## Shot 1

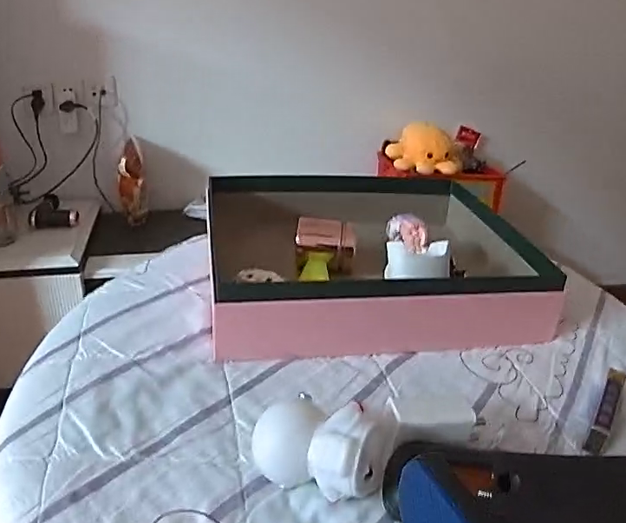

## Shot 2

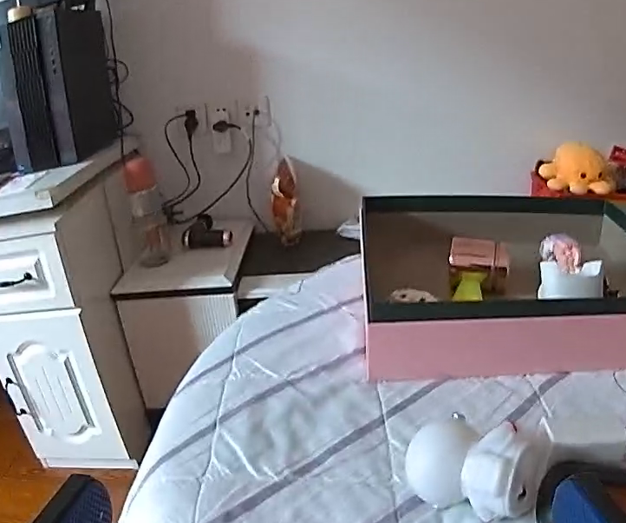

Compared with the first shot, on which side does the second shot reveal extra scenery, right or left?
left
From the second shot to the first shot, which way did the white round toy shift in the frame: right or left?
left
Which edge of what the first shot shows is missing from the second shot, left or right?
right
